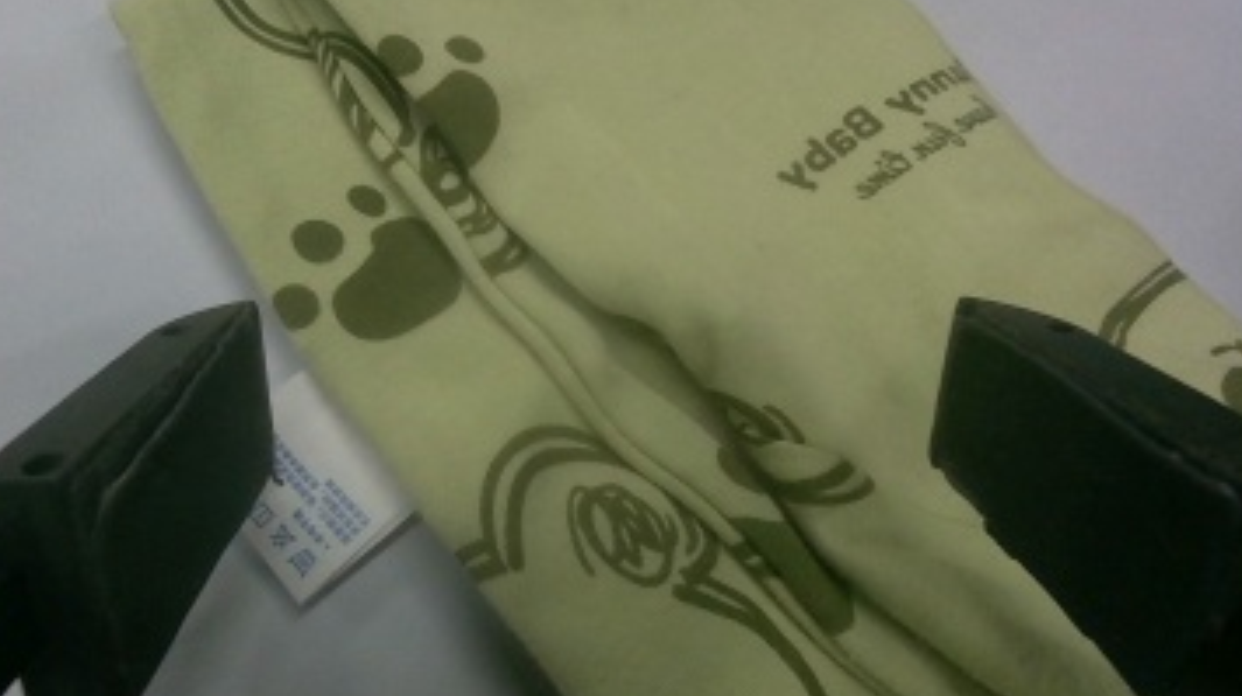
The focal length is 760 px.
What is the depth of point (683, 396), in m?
0.114
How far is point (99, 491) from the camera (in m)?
0.061
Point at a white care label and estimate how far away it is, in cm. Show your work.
Location: (316, 526)
Edges: (244, 535), (355, 444)
Apparent size = √((355 − 244)² + (535 − 444)²) = 144 px
Physical size ≈ 1.9 cm
Depth = focal length × physical size / apparent size = 760 × 1.9 / 144 = 10.0 cm
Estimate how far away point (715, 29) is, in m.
0.142
